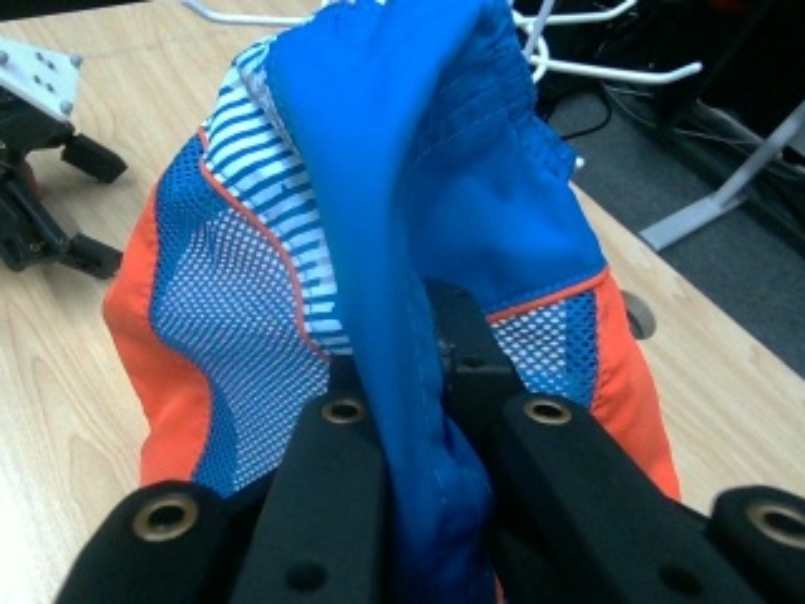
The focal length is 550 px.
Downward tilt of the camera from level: 51°
